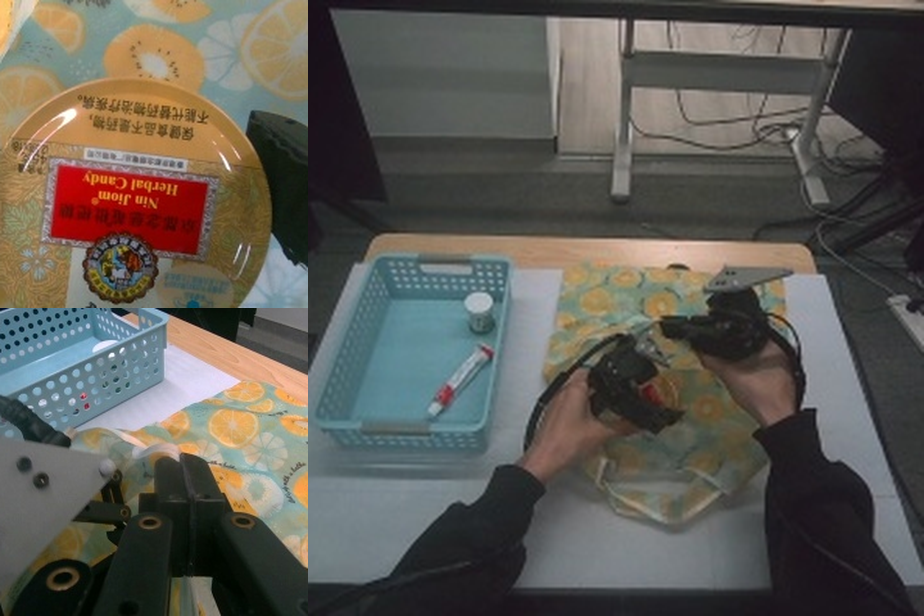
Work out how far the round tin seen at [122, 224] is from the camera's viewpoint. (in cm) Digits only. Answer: 8.2
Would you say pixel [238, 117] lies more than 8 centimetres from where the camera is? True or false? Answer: true
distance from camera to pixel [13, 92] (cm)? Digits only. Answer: 14.8
